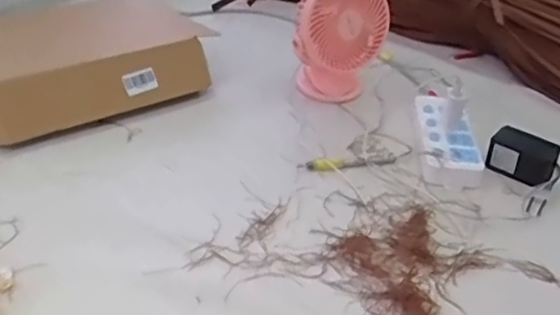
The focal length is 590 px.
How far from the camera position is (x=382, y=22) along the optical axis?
2.781ft

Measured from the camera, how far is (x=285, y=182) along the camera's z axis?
0.722m

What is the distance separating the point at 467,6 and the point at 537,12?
4.30 inches

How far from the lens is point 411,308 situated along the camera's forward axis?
1.792 ft

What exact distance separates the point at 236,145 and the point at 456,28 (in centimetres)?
48.9

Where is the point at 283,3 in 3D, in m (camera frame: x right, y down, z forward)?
(0.007, -0.321, 1.239)

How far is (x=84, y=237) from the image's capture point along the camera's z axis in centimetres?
61.6

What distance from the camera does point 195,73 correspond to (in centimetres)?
89.7

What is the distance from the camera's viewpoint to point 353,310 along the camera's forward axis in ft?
1.795

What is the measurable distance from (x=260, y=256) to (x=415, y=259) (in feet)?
0.523

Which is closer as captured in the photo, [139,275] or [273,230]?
[139,275]

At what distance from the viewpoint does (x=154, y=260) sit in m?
0.589

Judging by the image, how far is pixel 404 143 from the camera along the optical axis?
0.815m

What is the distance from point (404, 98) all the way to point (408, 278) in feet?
1.276

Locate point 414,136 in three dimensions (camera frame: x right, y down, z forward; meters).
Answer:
(0.183, -0.029, 0.812)

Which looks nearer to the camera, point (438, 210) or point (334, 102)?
point (438, 210)

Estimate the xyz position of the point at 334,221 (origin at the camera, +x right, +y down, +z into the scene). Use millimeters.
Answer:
(60, 71, 655)

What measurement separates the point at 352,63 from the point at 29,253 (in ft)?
1.653

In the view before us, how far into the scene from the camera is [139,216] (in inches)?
25.74

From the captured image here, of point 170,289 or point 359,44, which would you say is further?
point 359,44

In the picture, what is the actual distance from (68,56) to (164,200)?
0.374 m

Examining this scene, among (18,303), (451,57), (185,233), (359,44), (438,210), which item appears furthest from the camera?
(451,57)

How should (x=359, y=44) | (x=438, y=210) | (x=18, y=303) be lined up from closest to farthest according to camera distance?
(x=18, y=303), (x=438, y=210), (x=359, y=44)
